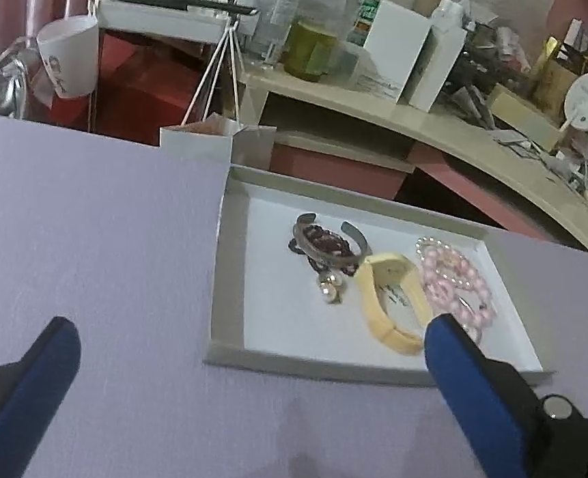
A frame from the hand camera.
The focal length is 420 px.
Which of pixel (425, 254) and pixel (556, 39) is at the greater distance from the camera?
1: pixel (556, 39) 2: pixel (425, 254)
1: pixel (556, 39)
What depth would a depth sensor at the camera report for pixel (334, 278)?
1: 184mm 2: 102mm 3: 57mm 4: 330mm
4: 330mm
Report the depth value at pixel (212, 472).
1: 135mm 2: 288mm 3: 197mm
3: 197mm
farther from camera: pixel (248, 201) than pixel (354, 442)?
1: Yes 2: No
1: Yes
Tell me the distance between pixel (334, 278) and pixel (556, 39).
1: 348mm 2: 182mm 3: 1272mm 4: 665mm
3: 1272mm
